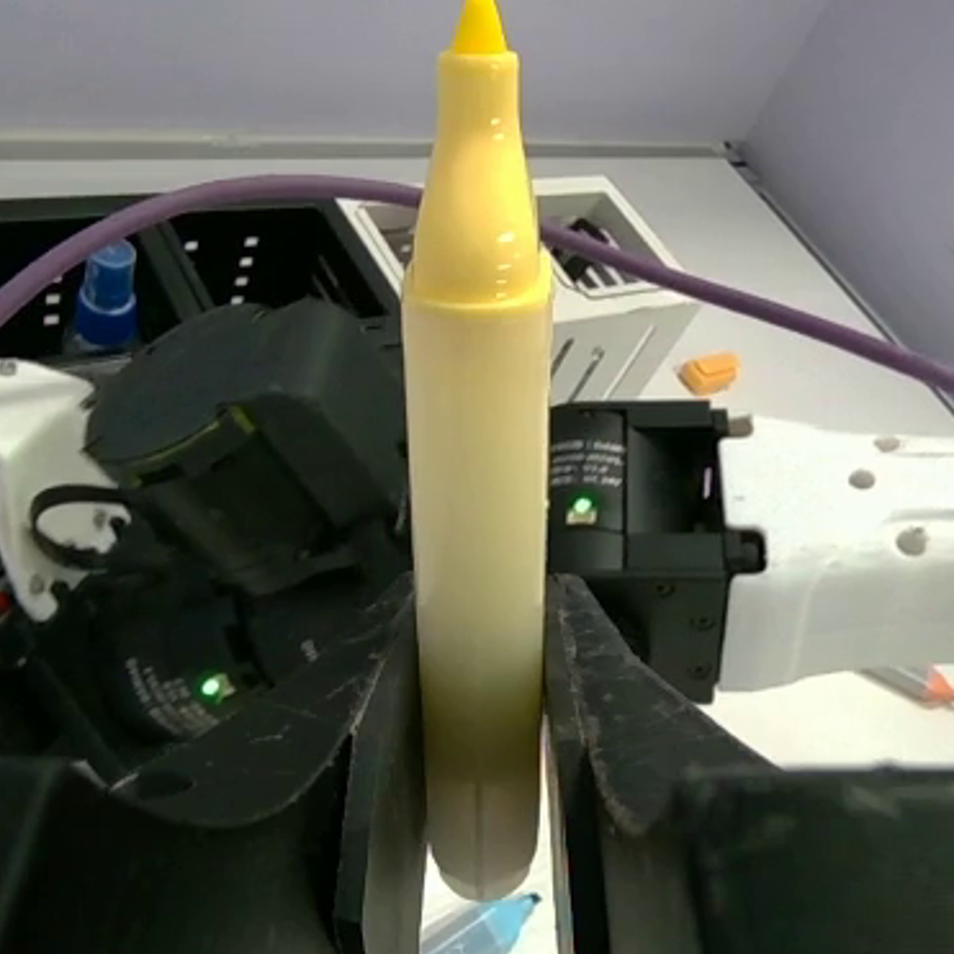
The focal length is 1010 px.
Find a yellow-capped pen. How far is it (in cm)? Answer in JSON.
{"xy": [479, 273], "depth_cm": 9.0}
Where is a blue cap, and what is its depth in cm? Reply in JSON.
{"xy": [106, 312], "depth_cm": 38.7}
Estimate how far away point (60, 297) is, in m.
0.44
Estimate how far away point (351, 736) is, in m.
0.09
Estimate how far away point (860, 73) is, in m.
0.92
